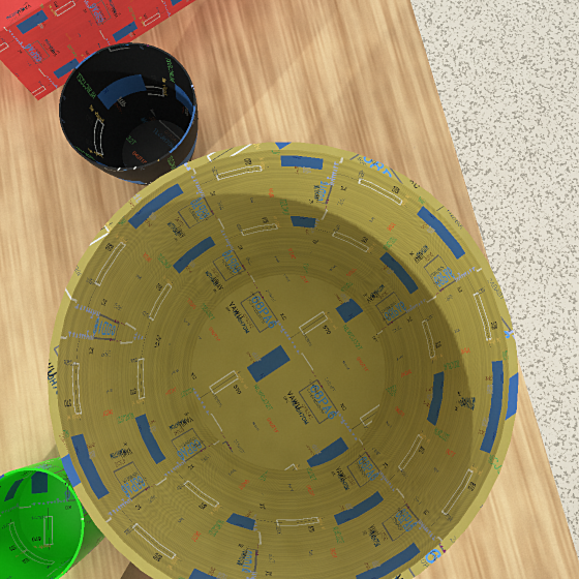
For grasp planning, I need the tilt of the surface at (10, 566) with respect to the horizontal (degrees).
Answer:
90
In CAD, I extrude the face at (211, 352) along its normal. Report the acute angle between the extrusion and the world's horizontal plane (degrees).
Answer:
90
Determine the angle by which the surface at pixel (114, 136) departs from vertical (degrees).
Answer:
18
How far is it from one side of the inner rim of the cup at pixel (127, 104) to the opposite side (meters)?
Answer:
0.083
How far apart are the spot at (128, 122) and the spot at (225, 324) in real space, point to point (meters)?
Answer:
0.168
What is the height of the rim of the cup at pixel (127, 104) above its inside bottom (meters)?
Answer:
0.069
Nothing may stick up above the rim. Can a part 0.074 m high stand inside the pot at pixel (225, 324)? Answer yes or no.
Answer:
yes
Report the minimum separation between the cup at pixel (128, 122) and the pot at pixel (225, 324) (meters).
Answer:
0.052
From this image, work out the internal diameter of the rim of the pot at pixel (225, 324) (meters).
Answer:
0.190
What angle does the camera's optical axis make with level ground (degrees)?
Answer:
80
